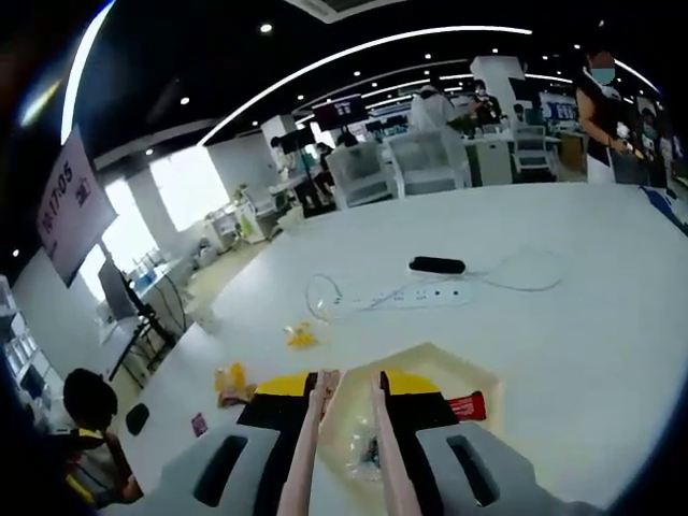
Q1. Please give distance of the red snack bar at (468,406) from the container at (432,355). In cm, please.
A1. 8.7cm.

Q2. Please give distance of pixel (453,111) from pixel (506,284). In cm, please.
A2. 194.1cm.

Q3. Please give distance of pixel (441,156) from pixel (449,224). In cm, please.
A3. 105.0cm.

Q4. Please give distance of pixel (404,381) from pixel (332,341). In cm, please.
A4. 30.0cm.

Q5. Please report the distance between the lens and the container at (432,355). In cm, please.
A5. 26.6cm.

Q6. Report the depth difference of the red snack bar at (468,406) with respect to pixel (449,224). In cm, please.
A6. -39.1cm.

